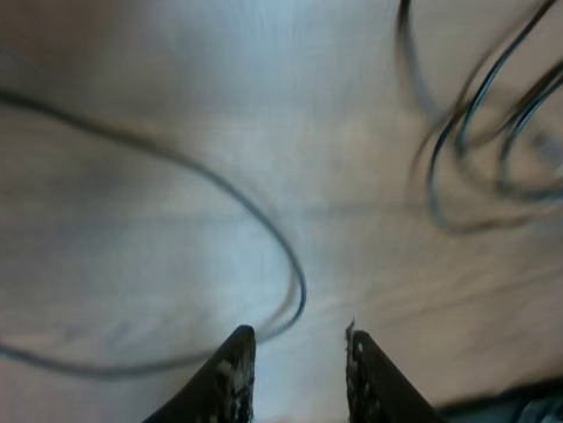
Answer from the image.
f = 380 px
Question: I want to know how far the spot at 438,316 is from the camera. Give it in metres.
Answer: 0.393 m

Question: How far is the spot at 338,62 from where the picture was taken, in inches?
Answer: 10.0 in

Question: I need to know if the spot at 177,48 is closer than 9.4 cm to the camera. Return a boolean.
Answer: False

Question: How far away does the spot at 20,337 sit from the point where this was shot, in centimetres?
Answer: 29.4 cm

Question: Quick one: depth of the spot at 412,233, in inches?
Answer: 13.1 in

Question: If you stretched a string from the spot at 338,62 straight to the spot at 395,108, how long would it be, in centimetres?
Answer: 5.7 cm

